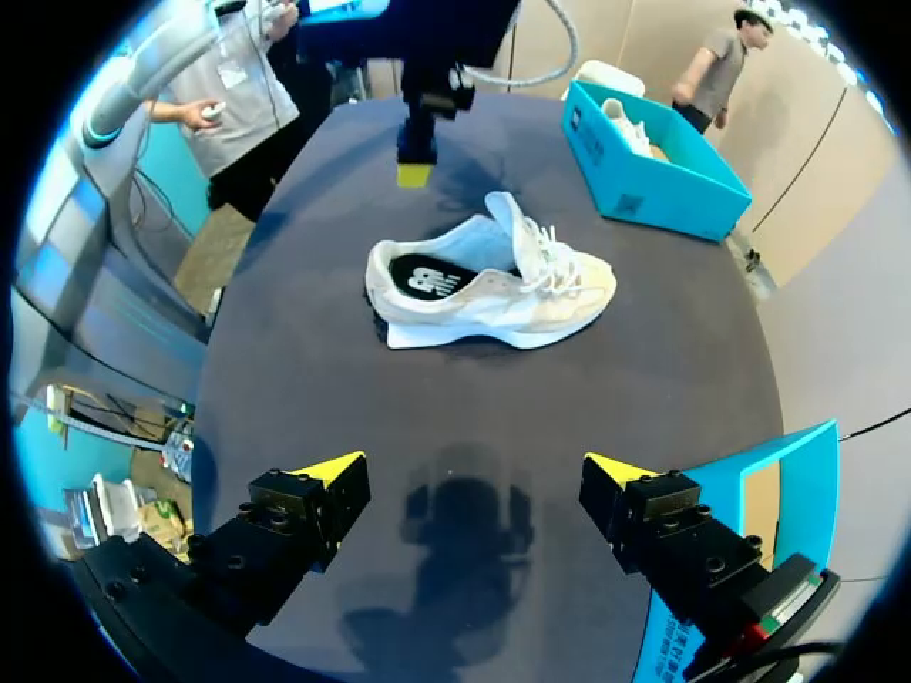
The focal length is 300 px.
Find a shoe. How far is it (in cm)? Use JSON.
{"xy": [491, 292], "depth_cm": 26.6}
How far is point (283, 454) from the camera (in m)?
0.292
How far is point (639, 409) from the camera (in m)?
0.324
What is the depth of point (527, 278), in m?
0.259
